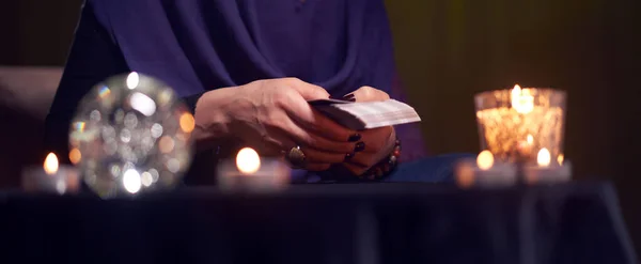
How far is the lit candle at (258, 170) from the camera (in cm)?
101.0
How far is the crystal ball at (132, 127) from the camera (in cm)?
121.2
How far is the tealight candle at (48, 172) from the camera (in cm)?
105.8
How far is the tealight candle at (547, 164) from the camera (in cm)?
100.8
